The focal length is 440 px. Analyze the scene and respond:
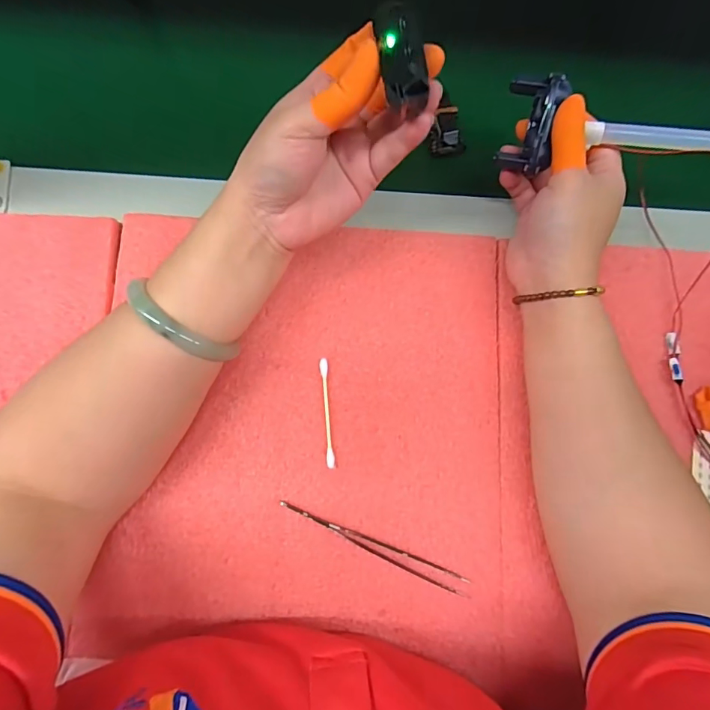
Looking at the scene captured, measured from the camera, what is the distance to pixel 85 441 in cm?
22.6

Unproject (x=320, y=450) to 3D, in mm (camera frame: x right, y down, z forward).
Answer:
(-23, 64, 294)

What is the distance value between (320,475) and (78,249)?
22.7 centimetres

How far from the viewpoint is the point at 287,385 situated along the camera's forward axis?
30.0 centimetres

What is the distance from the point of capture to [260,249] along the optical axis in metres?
0.25

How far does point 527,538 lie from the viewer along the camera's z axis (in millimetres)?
297

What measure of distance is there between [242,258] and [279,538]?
0.18 meters

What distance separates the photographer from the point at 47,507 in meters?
0.21

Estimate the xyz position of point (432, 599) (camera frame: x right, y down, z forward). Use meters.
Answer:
(0.050, 0.159, 0.284)

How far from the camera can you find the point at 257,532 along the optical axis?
285 millimetres

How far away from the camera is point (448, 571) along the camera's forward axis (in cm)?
28.8

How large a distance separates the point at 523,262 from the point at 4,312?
0.34 meters

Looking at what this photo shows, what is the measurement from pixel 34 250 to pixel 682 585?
44.3 centimetres

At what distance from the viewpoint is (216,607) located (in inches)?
10.82

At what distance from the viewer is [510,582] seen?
29.1cm

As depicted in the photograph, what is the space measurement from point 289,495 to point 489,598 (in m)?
0.15

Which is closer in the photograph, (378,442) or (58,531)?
(58,531)

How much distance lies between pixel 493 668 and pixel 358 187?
315 millimetres

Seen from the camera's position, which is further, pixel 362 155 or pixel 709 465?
pixel 709 465

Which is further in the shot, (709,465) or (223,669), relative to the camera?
(709,465)

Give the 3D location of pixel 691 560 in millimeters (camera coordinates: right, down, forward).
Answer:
(185, 113, 241)
